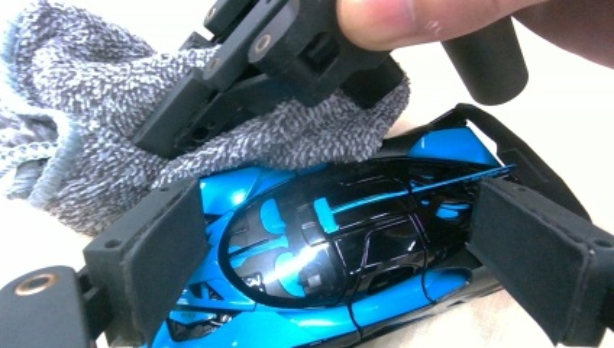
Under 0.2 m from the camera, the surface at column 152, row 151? yes
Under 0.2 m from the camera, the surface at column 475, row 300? yes
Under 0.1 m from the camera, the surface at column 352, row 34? yes
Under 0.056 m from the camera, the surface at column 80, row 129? no
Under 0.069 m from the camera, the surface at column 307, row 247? no
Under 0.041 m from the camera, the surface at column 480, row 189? no
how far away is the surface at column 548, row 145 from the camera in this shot Roughly 0.169 m.
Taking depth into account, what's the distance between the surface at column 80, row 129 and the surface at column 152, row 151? About 0.020 m, straight-line.
